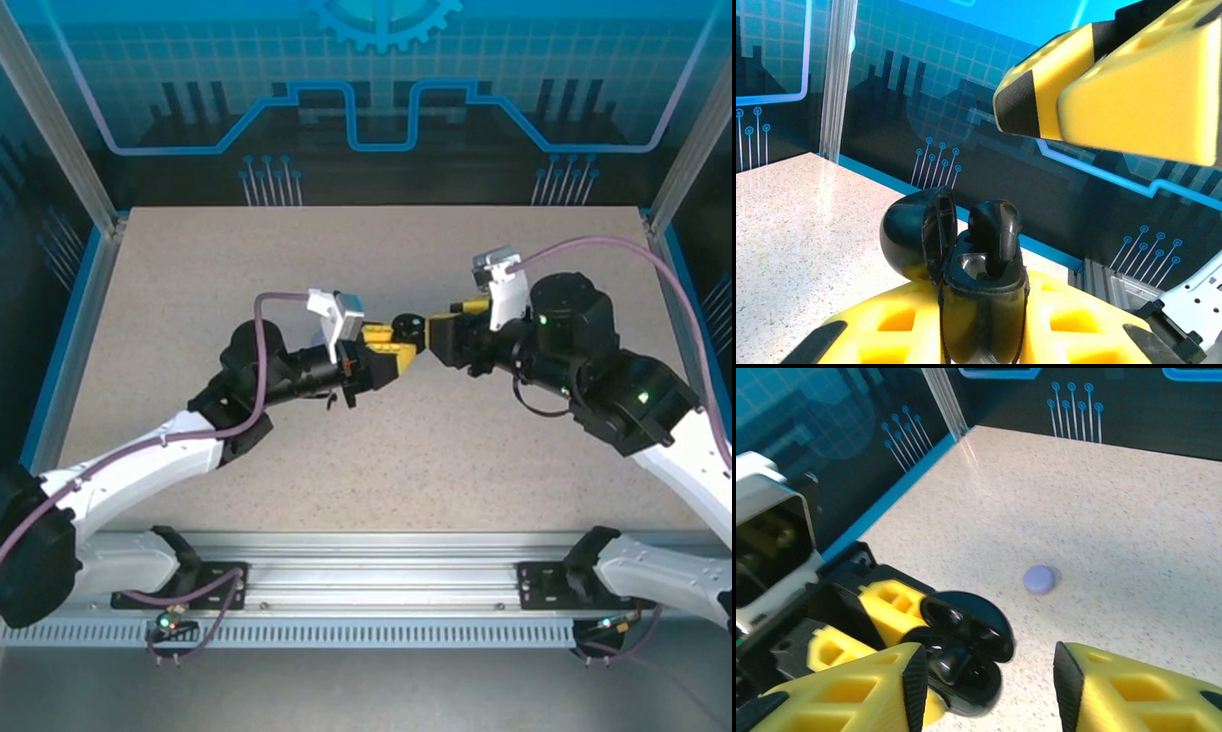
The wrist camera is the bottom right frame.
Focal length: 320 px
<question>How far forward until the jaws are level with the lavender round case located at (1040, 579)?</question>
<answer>It's 35.2 cm.</answer>
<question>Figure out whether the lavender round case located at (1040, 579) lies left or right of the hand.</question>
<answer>Confirmed: right.</answer>
